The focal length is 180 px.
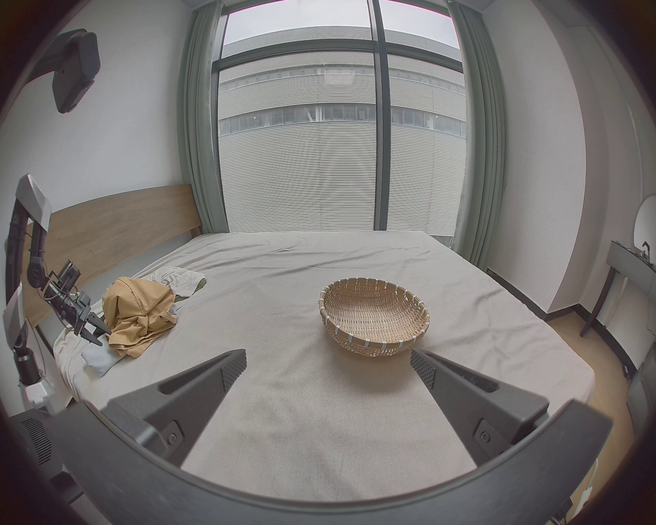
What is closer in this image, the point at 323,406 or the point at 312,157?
the point at 323,406

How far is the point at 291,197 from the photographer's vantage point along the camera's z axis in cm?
140.2

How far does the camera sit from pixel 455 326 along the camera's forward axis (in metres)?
0.410

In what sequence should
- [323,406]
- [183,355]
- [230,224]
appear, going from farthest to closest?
[230,224]
[183,355]
[323,406]

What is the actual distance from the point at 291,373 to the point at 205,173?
1.574 meters

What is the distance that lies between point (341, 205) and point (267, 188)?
2.073 ft

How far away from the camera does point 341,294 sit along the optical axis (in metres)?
0.522

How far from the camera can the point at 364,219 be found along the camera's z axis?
4.811ft

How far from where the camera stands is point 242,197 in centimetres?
140.2

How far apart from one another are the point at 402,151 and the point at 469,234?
0.861 meters

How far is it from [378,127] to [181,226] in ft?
5.697

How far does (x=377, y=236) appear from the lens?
4.029 ft

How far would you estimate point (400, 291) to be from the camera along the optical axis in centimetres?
50.2

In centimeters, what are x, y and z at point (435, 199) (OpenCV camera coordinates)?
(87.3, -51.2, 126.5)

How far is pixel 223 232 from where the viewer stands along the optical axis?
1.450 m

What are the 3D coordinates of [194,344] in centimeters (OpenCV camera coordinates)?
(-35.9, 21.8, 38.6)

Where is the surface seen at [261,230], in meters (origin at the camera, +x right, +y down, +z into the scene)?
(-0.582, -0.289, 1.506)

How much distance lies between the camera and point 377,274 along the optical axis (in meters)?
0.709

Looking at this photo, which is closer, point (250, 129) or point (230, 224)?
point (250, 129)

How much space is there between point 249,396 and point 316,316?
27.1cm

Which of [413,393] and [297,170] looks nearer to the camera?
[413,393]

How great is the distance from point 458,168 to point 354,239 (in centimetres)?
107.4

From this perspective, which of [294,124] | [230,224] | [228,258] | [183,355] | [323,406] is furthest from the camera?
[230,224]
